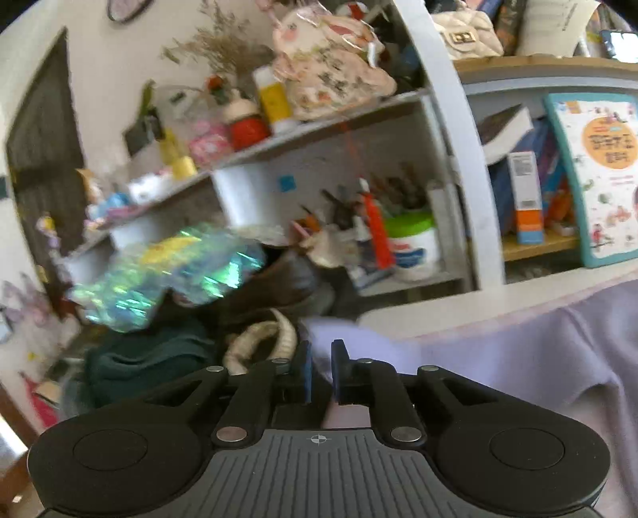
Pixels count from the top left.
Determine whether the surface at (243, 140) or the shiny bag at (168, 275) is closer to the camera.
shiny bag at (168, 275)
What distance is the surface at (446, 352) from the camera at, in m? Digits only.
0.310
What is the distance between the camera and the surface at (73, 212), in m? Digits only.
1.025
